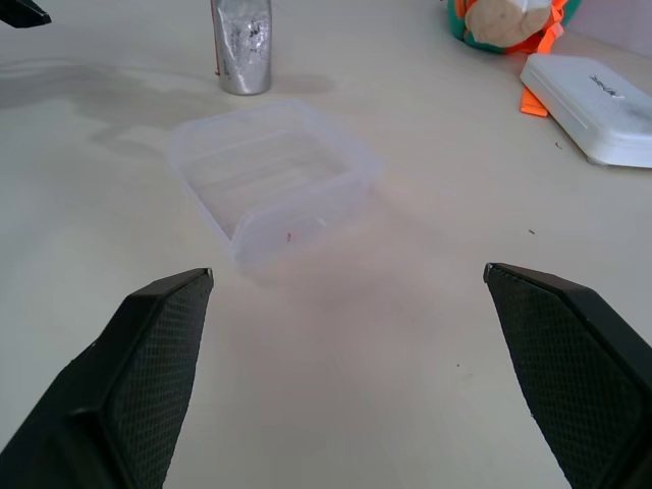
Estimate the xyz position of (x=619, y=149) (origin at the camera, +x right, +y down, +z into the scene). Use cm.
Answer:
(24.7, -7.7, 33.2)

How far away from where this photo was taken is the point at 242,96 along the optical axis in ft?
1.266

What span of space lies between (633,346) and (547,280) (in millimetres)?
21

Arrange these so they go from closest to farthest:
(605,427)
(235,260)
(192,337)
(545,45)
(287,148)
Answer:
1. (605,427)
2. (192,337)
3. (235,260)
4. (287,148)
5. (545,45)

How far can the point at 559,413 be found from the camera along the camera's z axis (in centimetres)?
7.2

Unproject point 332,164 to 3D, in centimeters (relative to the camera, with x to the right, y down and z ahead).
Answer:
(0.9, -5.9, 30.6)

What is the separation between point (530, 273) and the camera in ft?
0.289

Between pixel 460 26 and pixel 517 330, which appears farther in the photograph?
pixel 460 26

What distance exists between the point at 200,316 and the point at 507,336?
0.071 metres

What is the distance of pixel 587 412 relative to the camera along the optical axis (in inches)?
2.56

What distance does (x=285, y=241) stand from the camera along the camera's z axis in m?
0.241

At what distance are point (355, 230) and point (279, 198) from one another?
0.058m

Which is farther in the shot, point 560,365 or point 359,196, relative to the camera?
point 359,196

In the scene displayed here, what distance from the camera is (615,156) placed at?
33.5 cm

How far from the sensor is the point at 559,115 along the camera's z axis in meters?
0.384

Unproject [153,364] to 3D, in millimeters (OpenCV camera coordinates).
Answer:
(-28, 20, 67)

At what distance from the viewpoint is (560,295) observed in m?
0.074

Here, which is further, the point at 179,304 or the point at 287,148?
the point at 287,148

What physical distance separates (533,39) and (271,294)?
488 millimetres

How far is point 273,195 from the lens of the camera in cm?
27.7

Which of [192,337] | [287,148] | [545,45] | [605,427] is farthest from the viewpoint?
[545,45]

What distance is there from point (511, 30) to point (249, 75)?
0.993ft

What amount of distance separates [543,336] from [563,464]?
0.87 inches
